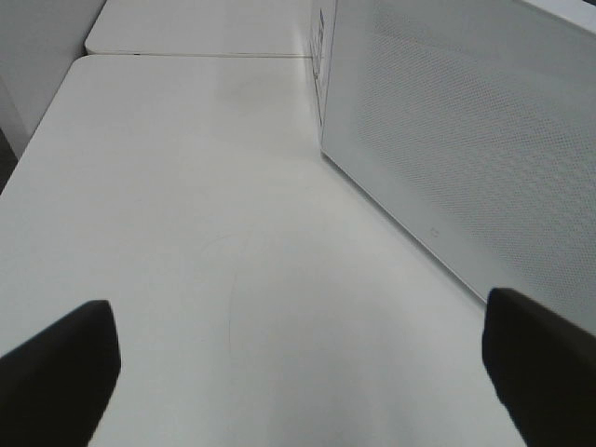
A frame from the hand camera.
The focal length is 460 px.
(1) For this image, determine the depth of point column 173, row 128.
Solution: About 22.3in.
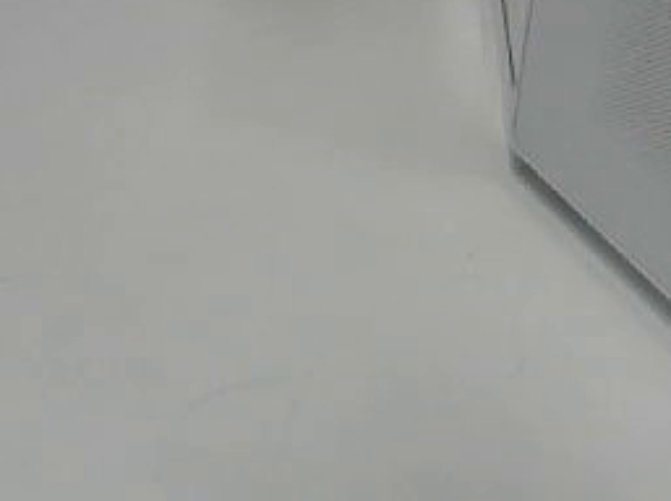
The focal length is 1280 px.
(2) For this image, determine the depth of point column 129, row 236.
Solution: About 20.1in.
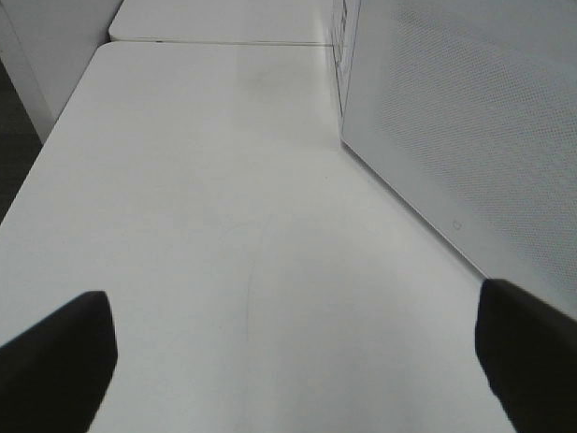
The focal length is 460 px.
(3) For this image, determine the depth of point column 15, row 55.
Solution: About 19.2in.
